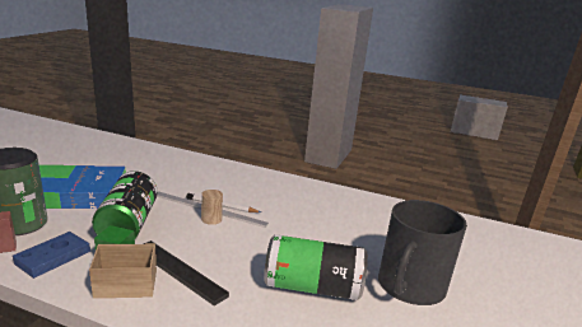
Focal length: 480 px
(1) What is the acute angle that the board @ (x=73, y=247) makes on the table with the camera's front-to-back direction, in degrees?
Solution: 32 deg
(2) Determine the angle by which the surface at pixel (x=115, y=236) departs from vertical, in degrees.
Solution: 89 deg
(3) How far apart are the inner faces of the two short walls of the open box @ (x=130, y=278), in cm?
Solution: 7 cm
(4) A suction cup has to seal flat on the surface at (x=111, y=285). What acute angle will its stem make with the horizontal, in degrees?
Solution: 0 deg
